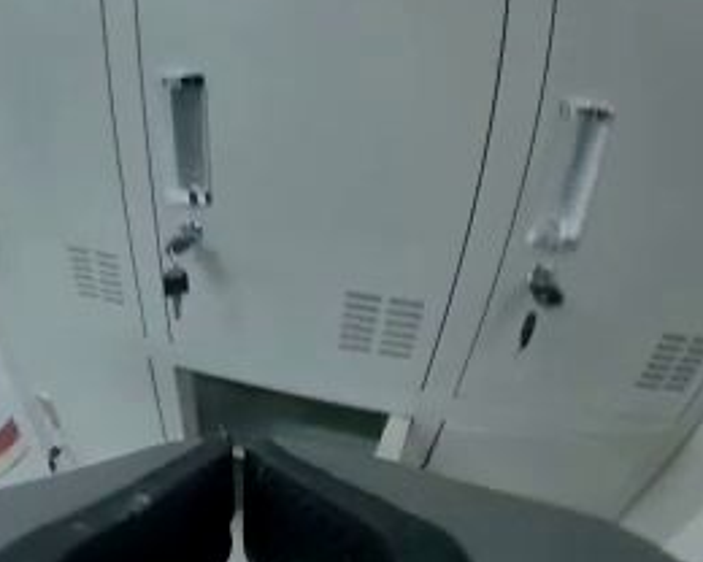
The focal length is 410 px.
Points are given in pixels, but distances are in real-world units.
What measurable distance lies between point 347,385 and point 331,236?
0.548ft

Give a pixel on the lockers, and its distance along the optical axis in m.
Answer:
(312, 79), 0.275 m

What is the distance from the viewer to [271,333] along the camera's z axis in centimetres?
39.8

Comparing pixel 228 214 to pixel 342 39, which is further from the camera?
pixel 228 214

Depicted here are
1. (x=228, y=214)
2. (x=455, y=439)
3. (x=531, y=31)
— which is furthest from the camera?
(x=455, y=439)

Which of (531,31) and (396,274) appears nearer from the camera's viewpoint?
(531,31)

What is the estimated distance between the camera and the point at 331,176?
313 millimetres

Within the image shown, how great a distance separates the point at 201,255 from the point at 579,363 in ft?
1.223

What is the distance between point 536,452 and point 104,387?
54.0 cm

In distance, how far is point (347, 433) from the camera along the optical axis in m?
0.474

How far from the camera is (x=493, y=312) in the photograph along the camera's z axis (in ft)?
1.203

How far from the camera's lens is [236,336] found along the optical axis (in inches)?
15.94

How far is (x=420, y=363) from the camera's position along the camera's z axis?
1.317 feet

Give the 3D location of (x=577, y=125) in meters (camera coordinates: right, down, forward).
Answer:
(0.169, -0.107, 0.282)

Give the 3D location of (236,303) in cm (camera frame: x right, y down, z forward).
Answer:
(-10.9, 2.4, 38.3)

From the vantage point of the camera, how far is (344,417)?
45.7 cm

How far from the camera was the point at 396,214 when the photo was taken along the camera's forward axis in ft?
1.071

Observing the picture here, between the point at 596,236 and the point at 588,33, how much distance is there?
0.502 feet
